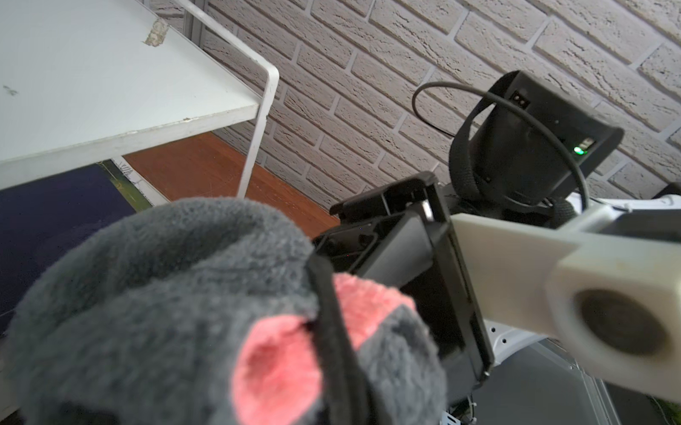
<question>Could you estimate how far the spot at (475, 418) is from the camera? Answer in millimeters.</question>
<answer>475</answer>
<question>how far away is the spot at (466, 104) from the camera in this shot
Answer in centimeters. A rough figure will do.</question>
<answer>57</answer>
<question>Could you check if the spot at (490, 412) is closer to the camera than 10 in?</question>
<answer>no</answer>
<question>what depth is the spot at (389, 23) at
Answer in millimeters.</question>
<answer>539</answer>
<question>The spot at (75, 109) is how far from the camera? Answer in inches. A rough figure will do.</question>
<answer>6</answer>
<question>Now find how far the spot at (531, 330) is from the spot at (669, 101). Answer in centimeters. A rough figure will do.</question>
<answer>61</answer>
